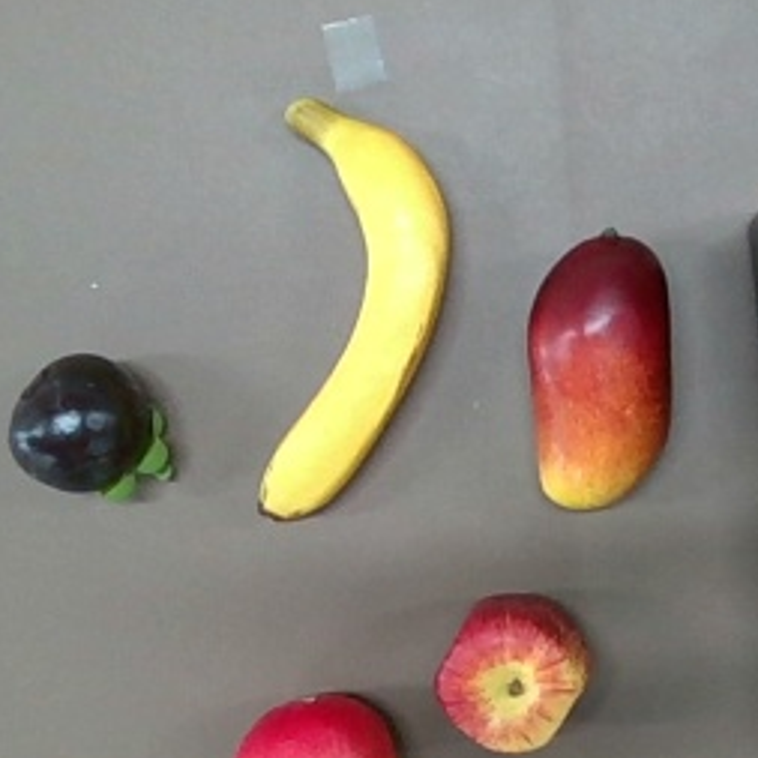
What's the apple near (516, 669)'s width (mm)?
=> About 60mm.
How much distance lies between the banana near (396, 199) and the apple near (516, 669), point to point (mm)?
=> About 213mm.
